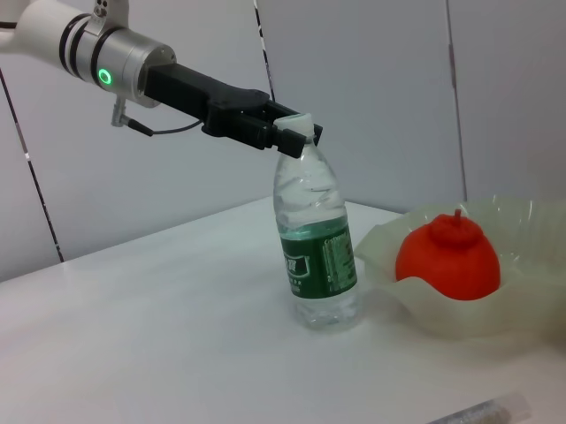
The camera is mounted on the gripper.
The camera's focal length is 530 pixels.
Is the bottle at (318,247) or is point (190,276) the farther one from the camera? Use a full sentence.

Measured from the camera, the farther of the bottle at (318,247) and point (190,276) is point (190,276).

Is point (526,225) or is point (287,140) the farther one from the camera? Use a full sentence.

Measured from the camera, the farther of point (526,225) and point (287,140) is point (526,225).

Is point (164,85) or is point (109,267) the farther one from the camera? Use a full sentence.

Measured from the camera, the farther of point (164,85) and point (109,267) is point (109,267).

